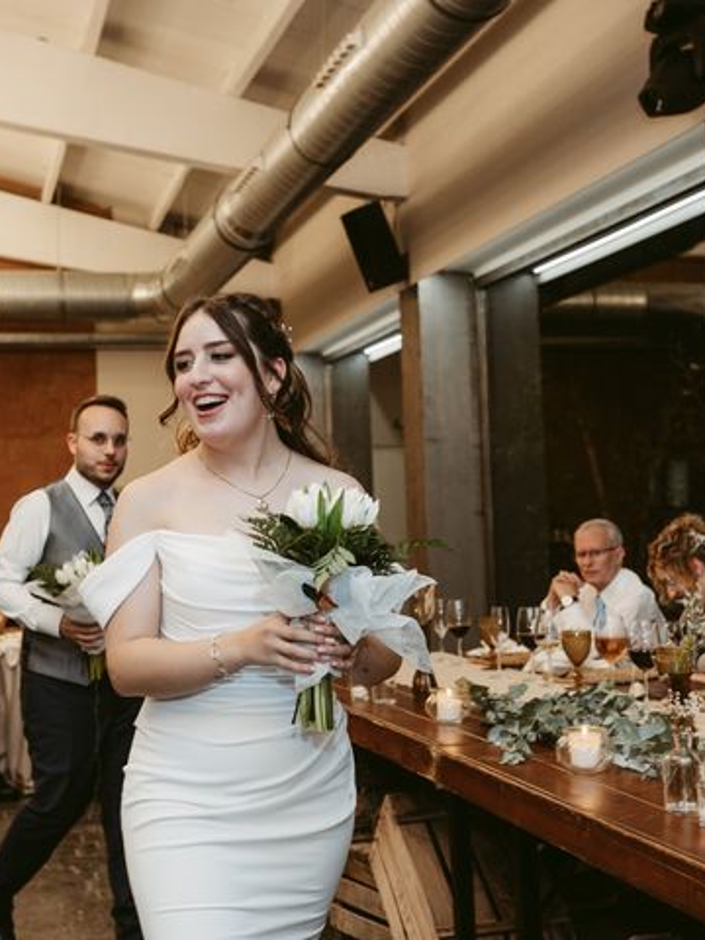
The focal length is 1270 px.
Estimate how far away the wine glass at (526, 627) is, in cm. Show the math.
Opposite edges: (532, 605), (531, 650)
Real size ≈ 14.6 cm
Size in the image = √((532 - 531)² + (650 - 605)²) = 45 px
Depth = focal length × real size / size in the image = 1270 × 14.6 / 45 = 412.0 cm
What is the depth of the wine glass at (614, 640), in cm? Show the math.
Opposite edges: (611, 614), (611, 666)
Real size ≈ 13.6 cm
Size in the image = 666 - 614 = 52 px
Depth = focal length × real size / size in the image = 1270 × 13.6 / 52 = 332.2 cm
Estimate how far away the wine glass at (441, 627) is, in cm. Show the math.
Opposite edges: (442, 596), (441, 650)
Real size ≈ 16.7 cm
Size in the image = √((442 - 441)² + (650 - 596)²) = 54 px
Depth = focal length × real size / size in the image = 1270 × 16.7 / 54 = 392.8 cm
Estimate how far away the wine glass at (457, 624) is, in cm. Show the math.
Opposite edges: (452, 598), (462, 656)
Real size ≈ 17.7 cm
Size in the image = √((462 - 452)² + (656 - 598)²) = 59 px
Depth = focal length × real size / size in the image = 1270 × 17.7 / 59 = 381.0 cm
